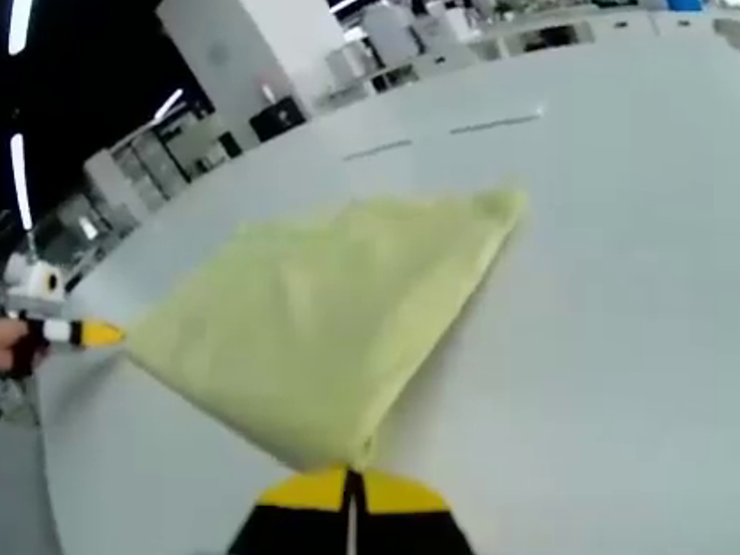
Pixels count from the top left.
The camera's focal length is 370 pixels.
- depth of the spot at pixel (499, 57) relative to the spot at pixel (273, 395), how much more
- 228.5 cm.
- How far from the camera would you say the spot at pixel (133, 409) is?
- 24.9 cm.
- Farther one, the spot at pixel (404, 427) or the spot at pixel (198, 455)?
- The spot at pixel (198, 455).
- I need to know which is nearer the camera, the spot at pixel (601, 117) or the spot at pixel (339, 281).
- The spot at pixel (339, 281).
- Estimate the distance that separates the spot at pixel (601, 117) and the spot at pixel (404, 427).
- 35.7 cm.
